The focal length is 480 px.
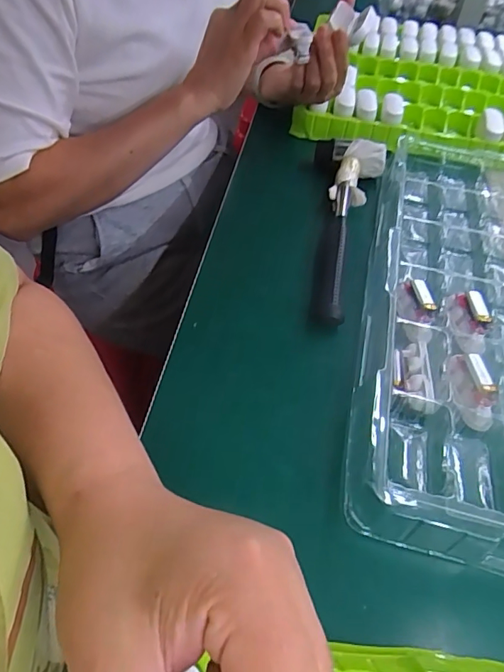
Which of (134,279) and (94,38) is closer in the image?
(94,38)

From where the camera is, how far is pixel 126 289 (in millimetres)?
616

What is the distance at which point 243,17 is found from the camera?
410 millimetres

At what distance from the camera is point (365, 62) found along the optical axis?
68.2cm

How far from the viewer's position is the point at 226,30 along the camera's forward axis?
0.426m

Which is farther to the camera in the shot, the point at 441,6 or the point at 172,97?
the point at 441,6

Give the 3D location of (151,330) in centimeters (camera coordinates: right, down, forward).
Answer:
(-13.7, -0.7, 65.5)

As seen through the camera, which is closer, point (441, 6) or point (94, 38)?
point (94, 38)

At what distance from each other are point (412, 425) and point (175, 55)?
0.406 meters

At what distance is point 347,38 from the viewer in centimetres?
45.3

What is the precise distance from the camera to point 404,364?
0.367m

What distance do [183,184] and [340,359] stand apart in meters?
0.337

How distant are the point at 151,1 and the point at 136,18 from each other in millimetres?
23

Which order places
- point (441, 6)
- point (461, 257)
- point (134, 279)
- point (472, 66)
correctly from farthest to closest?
1. point (441, 6)
2. point (472, 66)
3. point (134, 279)
4. point (461, 257)

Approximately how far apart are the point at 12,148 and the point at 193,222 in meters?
0.230

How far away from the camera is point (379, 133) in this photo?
0.575 m

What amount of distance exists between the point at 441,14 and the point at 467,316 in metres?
0.683

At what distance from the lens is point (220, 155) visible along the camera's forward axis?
648 mm

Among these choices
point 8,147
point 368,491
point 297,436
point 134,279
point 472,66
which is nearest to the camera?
point 368,491

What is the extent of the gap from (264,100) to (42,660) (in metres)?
0.618

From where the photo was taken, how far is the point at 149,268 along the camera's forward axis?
61.0cm

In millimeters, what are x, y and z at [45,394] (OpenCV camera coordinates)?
(-104, 29, 242)

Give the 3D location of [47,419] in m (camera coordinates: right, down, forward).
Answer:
(-0.096, 0.039, 0.226)
